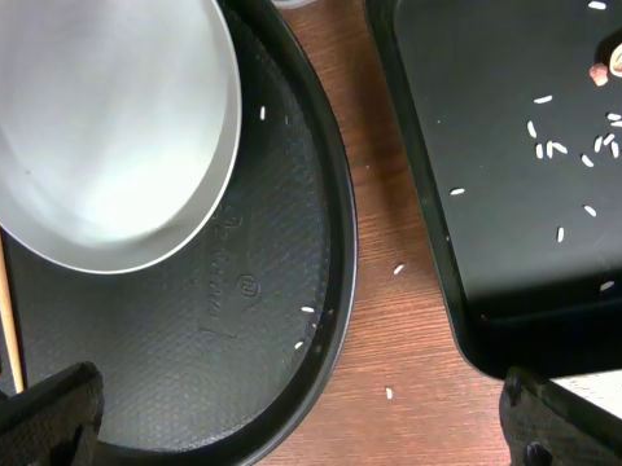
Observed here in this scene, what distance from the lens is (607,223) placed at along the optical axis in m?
0.19

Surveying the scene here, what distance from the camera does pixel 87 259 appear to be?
0.24 m

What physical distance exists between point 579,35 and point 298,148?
0.429 feet

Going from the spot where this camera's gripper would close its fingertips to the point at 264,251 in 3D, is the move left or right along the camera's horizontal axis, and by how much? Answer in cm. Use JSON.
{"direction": "left", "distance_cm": 2.3}

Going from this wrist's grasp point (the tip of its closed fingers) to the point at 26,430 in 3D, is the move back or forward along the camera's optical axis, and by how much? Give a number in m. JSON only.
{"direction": "back", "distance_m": 0.026}

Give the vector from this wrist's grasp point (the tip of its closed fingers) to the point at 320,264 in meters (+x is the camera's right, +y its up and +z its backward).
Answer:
(0.008, 0.018, -0.132)

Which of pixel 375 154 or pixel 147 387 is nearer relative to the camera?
pixel 375 154

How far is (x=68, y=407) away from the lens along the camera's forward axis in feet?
0.26

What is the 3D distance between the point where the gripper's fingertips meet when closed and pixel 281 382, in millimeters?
164

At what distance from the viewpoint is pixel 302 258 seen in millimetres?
229

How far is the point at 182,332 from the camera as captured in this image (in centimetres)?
25.8

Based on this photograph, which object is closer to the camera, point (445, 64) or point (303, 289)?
point (445, 64)

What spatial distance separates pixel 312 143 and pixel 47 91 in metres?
0.16

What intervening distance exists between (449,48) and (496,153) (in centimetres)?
5.2

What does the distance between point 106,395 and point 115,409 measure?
0.01 metres

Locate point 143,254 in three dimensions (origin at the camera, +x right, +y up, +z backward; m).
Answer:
(-0.096, -0.012, -0.239)

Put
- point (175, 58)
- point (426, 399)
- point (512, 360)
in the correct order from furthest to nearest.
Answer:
point (426, 399), point (175, 58), point (512, 360)

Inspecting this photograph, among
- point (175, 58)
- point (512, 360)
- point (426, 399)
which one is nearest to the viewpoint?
point (512, 360)

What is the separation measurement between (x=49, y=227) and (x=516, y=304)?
0.27 meters

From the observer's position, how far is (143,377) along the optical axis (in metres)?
0.28

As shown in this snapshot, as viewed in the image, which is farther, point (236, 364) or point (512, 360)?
point (236, 364)

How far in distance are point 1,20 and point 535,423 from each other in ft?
0.99

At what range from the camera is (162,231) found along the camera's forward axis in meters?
0.24

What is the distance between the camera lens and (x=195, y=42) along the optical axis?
0.21m

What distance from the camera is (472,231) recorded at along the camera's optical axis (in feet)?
0.68

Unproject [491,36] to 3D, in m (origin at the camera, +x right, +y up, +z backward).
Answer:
(0.079, 0.086, -0.185)

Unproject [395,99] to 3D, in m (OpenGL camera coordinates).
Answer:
(0.040, 0.063, -0.200)
